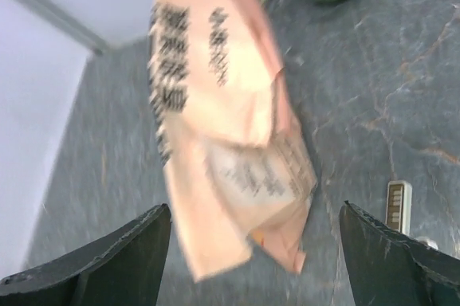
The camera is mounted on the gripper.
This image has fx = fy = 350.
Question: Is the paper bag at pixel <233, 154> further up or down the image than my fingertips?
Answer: up

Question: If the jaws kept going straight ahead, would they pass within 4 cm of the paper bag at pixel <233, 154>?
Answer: no

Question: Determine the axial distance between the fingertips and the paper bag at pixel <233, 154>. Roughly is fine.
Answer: approx. 4 in

